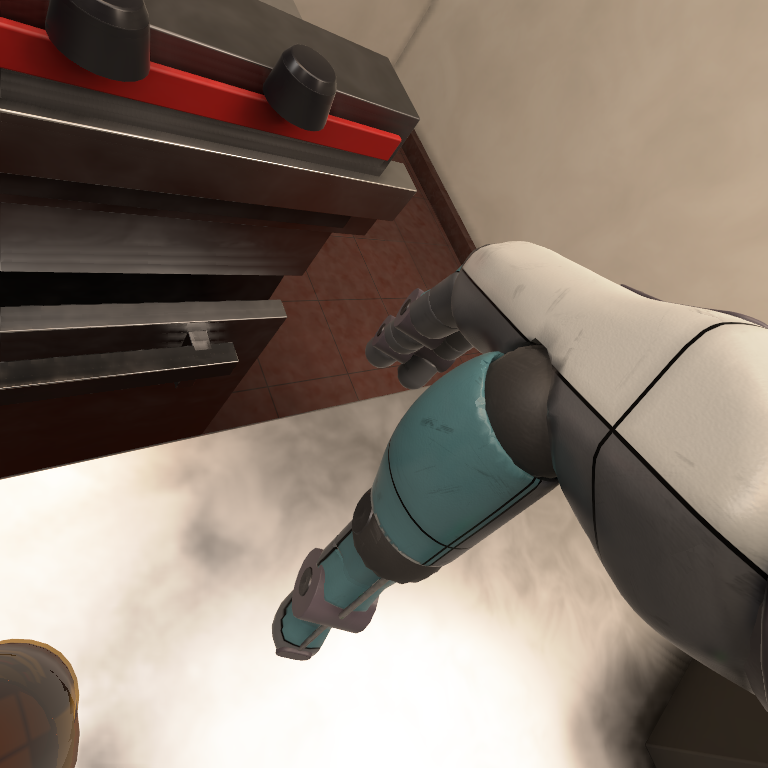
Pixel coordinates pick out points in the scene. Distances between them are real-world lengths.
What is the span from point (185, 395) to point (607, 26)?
200.2 centimetres

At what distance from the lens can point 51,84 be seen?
27.1 centimetres

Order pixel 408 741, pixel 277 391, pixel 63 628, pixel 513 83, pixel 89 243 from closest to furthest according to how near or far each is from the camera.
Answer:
pixel 63 628
pixel 408 741
pixel 89 243
pixel 277 391
pixel 513 83

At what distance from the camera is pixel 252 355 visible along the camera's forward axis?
0.697 meters

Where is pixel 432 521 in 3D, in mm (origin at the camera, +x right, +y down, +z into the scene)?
(12, 34, 109)

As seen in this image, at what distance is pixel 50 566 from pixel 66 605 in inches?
0.89

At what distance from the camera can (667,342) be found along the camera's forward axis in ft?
0.247

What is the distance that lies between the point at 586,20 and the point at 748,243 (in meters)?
1.053

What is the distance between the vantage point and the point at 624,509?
7.1cm

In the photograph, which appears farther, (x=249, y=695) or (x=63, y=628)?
(x=249, y=695)

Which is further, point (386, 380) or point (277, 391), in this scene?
point (386, 380)

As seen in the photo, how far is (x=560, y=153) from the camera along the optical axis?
1855 millimetres

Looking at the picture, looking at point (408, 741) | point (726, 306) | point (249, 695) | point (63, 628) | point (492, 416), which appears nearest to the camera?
point (492, 416)

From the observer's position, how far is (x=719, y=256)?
1.510 meters

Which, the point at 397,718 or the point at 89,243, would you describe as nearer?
the point at 397,718

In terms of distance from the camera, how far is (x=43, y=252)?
409 millimetres

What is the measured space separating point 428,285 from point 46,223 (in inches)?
68.52

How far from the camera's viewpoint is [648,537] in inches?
2.66

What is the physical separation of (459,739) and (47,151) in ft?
1.640

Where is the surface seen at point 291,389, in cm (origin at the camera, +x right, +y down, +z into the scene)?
(-28.7, 1.7, 138.5)

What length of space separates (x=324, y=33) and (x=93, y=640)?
0.469 m

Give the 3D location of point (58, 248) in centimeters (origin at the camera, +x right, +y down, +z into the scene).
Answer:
(-30.0, -12.5, 41.2)

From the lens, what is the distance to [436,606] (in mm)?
363
